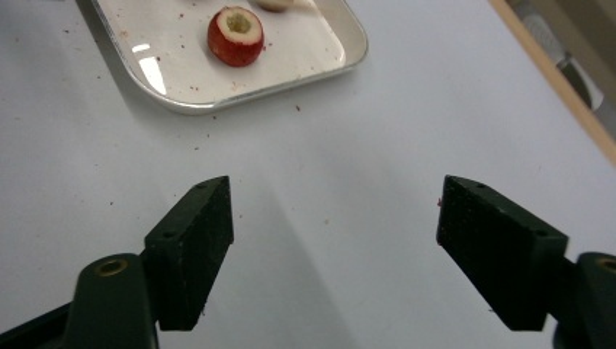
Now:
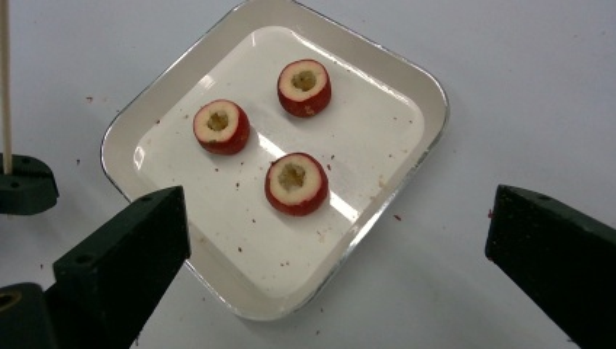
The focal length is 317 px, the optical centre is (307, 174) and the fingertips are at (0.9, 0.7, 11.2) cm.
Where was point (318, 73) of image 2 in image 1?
out of view
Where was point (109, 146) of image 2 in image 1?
out of view
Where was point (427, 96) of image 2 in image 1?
[355, 47]
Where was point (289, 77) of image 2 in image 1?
out of view
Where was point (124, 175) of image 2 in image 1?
out of view
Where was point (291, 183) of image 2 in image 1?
[234, 30]
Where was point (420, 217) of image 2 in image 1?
[313, 116]
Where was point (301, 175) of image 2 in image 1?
[245, 29]
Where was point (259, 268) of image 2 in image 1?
[169, 79]
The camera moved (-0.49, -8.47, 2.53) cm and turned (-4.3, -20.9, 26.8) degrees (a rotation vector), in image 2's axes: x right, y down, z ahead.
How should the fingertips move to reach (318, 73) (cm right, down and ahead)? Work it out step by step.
Same point in image 1: out of view, so can't triangulate
Depth by eye ≈ 16.7 cm
Right of the camera = (x - centre x) × depth / focal length = (318 - 307) × 16.7 / 317 = 0.6 cm
Down from the camera = (y - centre y) × depth / focal length = (73 - 174) × 16.7 / 317 = -5.3 cm
From the fingertips = (right, down, depth) - fingertips = (0.6, -5.3, 16.7) - (0.9, 0.7, 11.2) = (-0.3, -6.0, 5.5) cm
Between the fingers? no
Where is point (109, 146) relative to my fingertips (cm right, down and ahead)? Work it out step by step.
Same point in image 1: out of view, so can't triangulate
Depth by eye ≈ 17.9 cm
Right of the camera = (x - centre x) × depth / focal length = (109 - 307) × 17.9 / 317 = -11.2 cm
Down from the camera = (y - centre y) × depth / focal length = (146 - 174) × 17.9 / 317 = -1.6 cm
From the fingertips = (right, down, depth) - fingertips = (-11.2, -1.6, 17.9) - (0.9, 0.7, 11.2) = (-12.1, -2.3, 6.7) cm
Between the fingers? no
